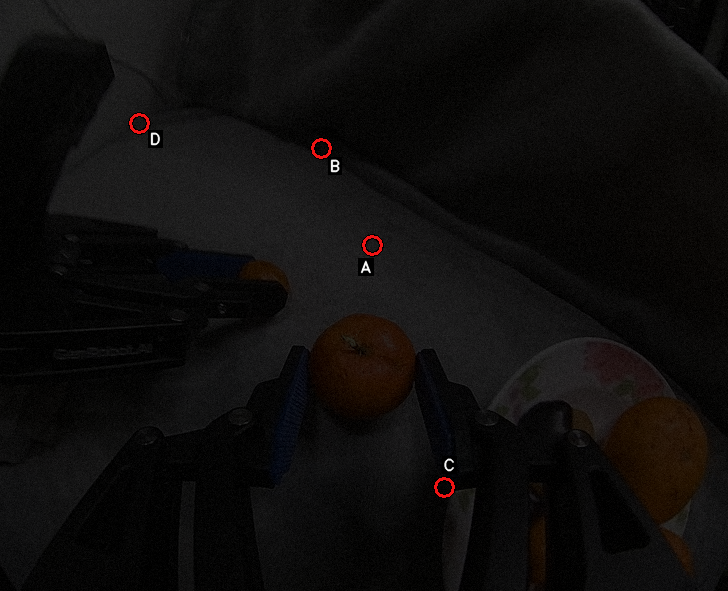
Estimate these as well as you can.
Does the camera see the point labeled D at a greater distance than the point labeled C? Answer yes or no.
yes
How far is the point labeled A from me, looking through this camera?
20.5 cm
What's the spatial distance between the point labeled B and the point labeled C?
26.6 cm
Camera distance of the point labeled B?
25.8 cm
